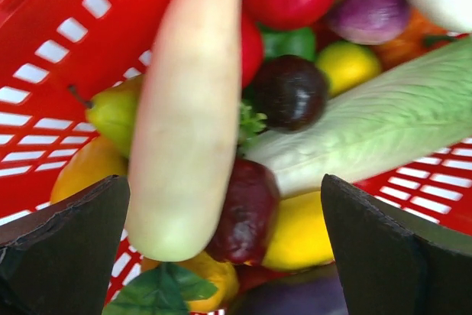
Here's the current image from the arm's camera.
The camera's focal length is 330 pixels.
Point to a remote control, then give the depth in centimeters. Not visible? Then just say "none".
none
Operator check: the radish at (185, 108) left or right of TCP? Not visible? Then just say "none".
Left
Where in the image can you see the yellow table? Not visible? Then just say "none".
none
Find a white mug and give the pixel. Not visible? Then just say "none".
none
